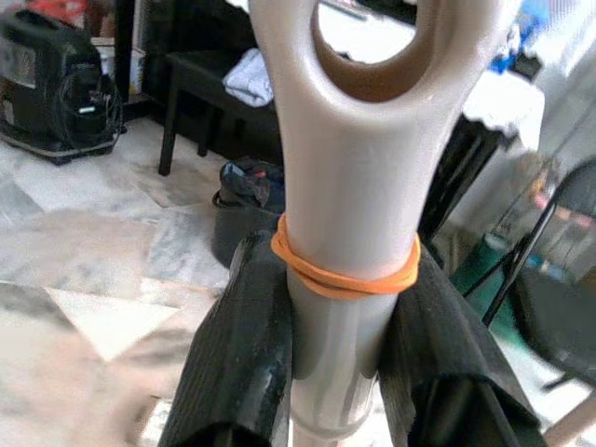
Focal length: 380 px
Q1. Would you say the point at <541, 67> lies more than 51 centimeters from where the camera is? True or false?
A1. True

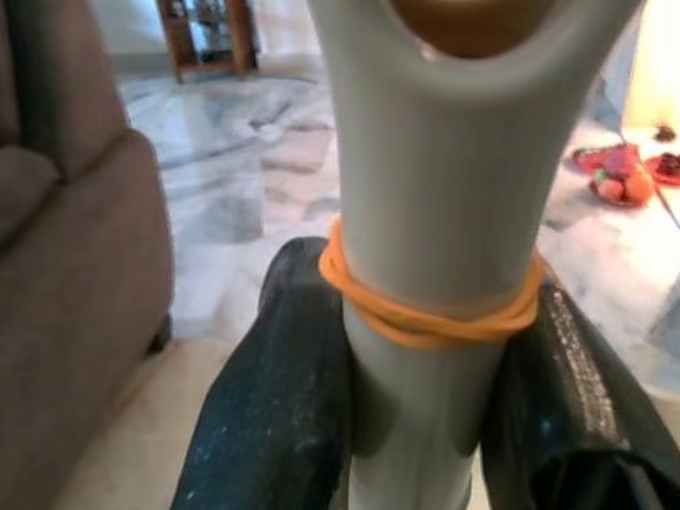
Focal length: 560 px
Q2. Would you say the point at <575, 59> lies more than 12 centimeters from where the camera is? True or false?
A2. False

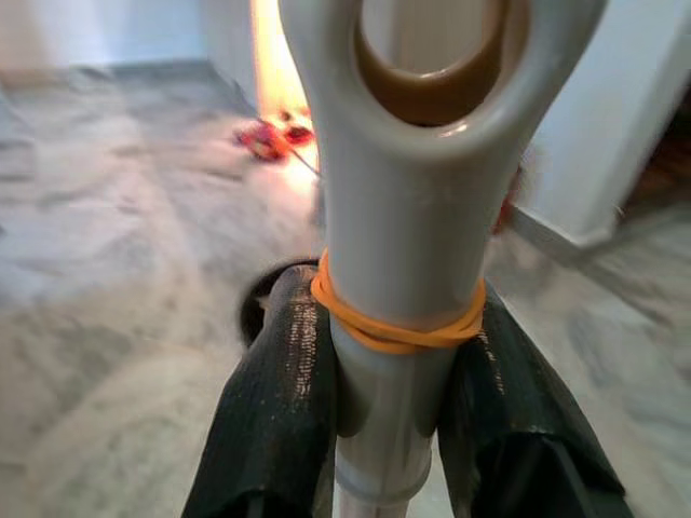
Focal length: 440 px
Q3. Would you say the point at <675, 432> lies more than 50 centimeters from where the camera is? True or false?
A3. True

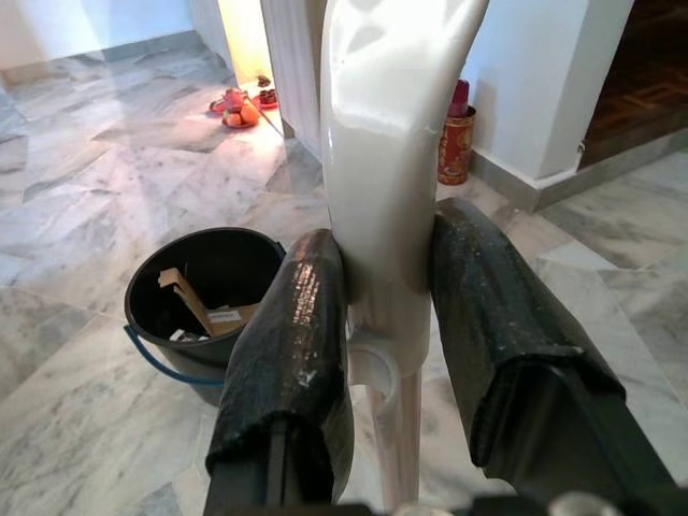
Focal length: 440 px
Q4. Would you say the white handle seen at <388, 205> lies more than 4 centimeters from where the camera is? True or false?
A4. True

